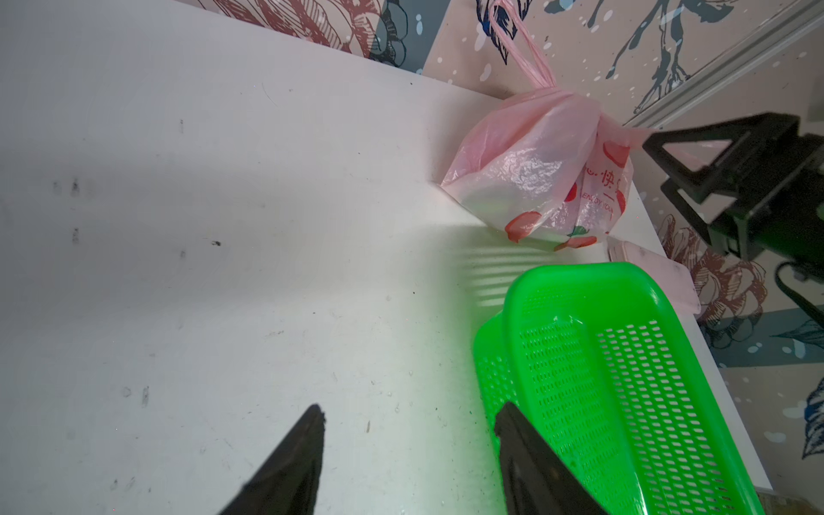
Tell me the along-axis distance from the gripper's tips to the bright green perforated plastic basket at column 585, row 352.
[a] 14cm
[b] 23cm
[b] 23cm
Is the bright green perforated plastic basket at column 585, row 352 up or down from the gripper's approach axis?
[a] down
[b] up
[a] down
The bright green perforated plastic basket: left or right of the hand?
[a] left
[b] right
[b] right
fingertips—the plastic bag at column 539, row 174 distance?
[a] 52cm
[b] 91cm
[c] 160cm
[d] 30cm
[d] 30cm
